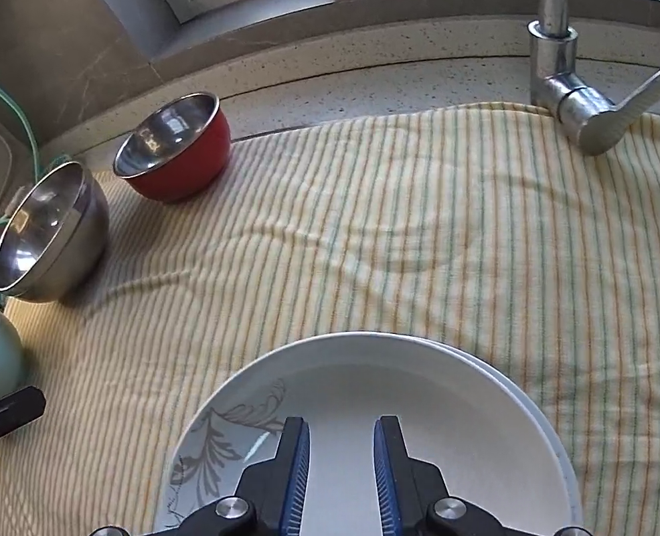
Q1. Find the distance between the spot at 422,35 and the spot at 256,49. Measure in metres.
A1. 0.190 m

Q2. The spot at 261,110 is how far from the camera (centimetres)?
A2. 45.1 cm

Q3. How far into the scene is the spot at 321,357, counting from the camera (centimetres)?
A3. 18.2 cm

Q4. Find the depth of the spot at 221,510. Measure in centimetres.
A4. 7.1 cm

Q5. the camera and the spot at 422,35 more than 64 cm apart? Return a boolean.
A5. false

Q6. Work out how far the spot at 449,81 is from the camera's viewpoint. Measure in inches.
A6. 15.0 in

